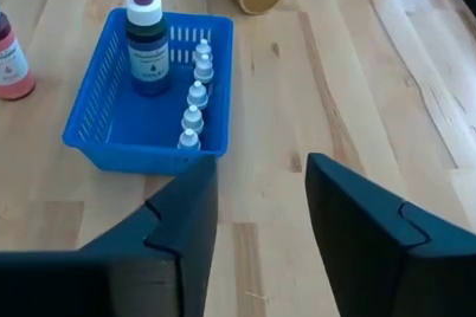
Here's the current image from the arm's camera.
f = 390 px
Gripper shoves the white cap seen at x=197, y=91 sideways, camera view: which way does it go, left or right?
left
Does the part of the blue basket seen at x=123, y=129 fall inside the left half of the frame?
yes
